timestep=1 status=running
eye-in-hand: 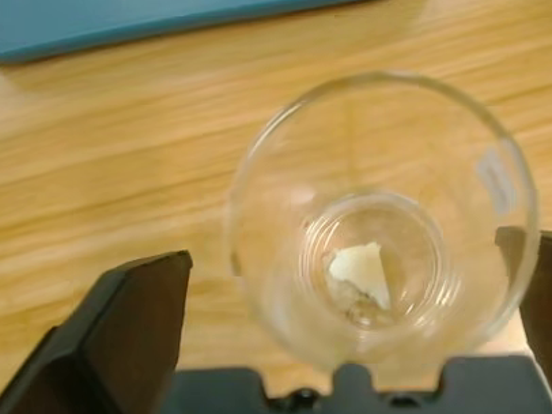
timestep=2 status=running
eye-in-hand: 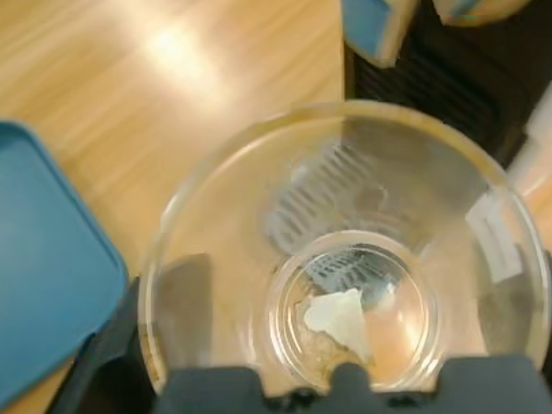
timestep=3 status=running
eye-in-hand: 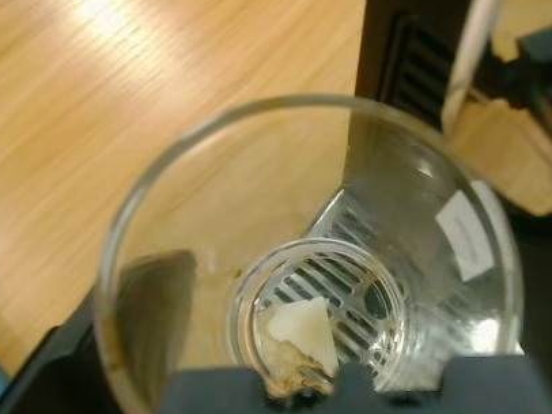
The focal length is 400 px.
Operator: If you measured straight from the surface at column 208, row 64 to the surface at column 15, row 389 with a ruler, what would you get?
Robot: Estimated: 18.3cm.
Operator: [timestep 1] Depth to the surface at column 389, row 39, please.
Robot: Maybe 19.5cm.
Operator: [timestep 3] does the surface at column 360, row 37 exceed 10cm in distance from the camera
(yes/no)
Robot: Yes
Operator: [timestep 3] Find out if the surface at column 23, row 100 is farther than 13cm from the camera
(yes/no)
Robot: Yes
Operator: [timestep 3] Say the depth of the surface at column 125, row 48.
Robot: Approximately 22.9cm.
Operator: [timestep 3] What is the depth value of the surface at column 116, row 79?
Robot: Somewhere near 22.2cm.
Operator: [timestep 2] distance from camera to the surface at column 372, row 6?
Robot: Approximately 11.6cm.
